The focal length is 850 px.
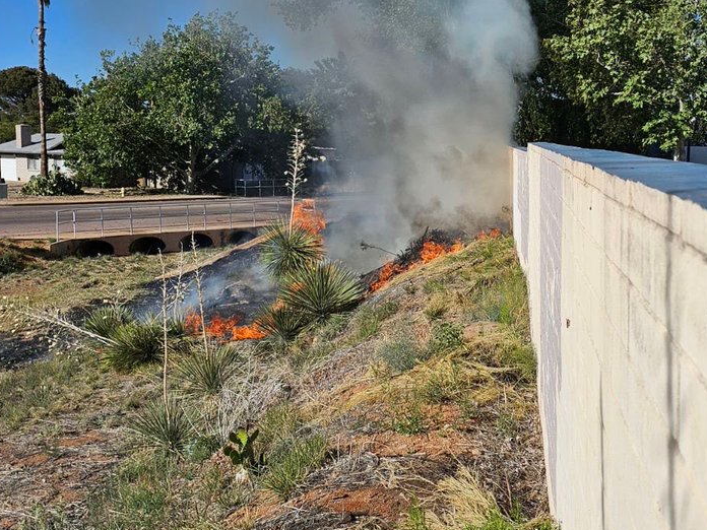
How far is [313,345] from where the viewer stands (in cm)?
1092

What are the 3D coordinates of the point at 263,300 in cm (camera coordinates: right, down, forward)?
(-167, 66, 1640)

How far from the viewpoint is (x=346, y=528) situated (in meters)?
4.91

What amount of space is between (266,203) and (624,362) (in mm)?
34288

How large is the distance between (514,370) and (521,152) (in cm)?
519

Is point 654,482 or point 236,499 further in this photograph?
point 236,499

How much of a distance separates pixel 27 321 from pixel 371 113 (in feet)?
28.8

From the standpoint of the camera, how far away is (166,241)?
25567 mm

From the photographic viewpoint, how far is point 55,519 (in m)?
6.22

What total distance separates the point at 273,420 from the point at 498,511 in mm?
3168

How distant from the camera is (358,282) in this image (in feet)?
43.8

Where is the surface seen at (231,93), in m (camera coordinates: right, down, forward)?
(-5.62, -7.96, 40.33)

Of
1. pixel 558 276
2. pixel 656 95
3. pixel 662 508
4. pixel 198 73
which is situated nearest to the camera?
pixel 662 508

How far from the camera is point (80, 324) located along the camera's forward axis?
15.3 meters

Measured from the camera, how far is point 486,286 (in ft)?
34.3

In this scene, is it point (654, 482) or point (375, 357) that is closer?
point (654, 482)

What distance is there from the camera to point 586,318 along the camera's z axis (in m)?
2.94

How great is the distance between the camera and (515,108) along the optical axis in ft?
62.8

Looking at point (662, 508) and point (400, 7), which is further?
point (400, 7)

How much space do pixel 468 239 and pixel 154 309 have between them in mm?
6306

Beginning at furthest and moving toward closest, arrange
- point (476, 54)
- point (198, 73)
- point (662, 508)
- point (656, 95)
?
point (198, 73)
point (476, 54)
point (656, 95)
point (662, 508)

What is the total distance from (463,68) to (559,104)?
107 inches

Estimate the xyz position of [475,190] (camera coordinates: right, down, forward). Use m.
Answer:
(2.59, -1.58, 17.85)
